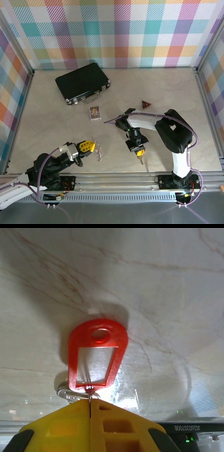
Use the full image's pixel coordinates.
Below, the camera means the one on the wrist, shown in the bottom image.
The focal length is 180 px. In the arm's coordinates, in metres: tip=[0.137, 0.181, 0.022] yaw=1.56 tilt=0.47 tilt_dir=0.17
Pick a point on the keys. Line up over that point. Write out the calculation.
Keys: at (97, 354)
Spot straight below the gripper: (87, 387)
Offset right in the picture ≈ 0.005 m
Offset up in the picture ≈ 0.031 m
Picture right, in the arm's axes = (cos(yaw), sin(yaw)) = (cos(1.56), sin(1.56)) = (0.011, 1.000)
Picture up, in the arm's axes = (-sin(yaw), cos(yaw)) = (-1.000, 0.011)
Move = offset right * picture right + offset up * picture up = 0.005 * (0.011, 1.000) + 0.031 * (-1.000, 0.011) = (-0.031, 0.005) m
Target = tip + move = (0.137, 0.181) + (-0.031, 0.005) = (0.106, 0.186) m
Distance to move = sqrt((-0.031)^2 + 0.005^2) = 0.031 m
Lined up before moving (within 0.02 m)? 0.031 >= 0.02, so no
